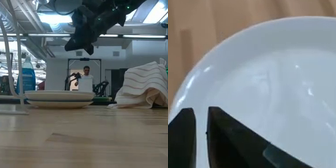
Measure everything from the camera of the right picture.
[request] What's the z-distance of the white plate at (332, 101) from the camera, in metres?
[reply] The estimated depth of the white plate at (332, 101) from the camera is 0.283 metres.
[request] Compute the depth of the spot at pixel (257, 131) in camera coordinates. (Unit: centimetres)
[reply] From the viewpoint of this photo, the spot at pixel (257, 131) is 27.0 centimetres away.
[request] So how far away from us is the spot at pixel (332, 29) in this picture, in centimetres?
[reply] Relative to the camera, the spot at pixel (332, 29) sits at a depth of 28.3 centimetres.
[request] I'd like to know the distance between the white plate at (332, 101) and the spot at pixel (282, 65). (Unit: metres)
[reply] Between the white plate at (332, 101) and the spot at pixel (282, 65), the distance is 0.053 metres.
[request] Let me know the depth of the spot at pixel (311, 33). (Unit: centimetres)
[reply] Looking through the camera, the spot at pixel (311, 33) is about 28.6 centimetres away.
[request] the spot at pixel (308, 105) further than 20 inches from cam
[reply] No
